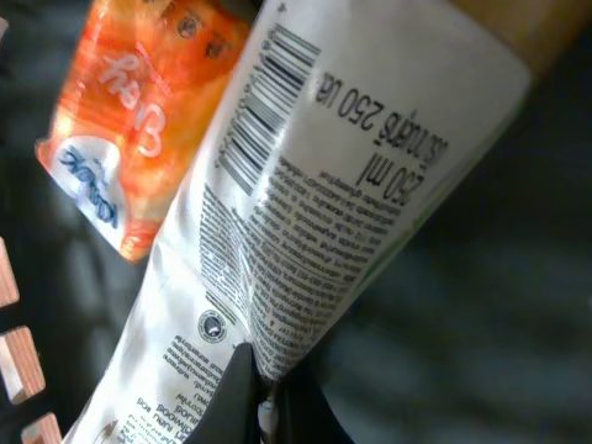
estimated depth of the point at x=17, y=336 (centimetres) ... 13.8
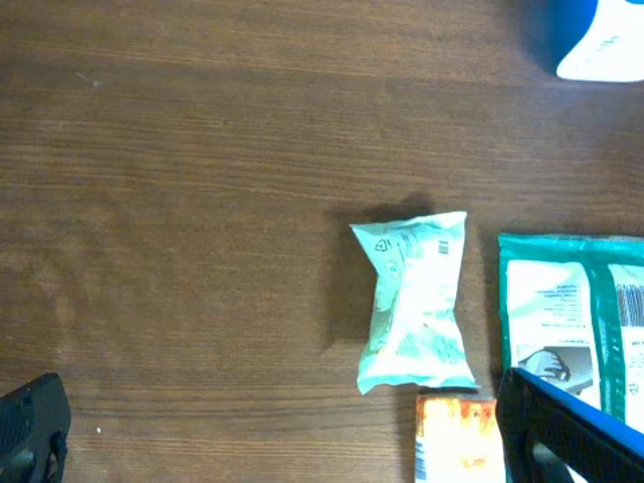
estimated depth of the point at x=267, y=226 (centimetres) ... 32.8
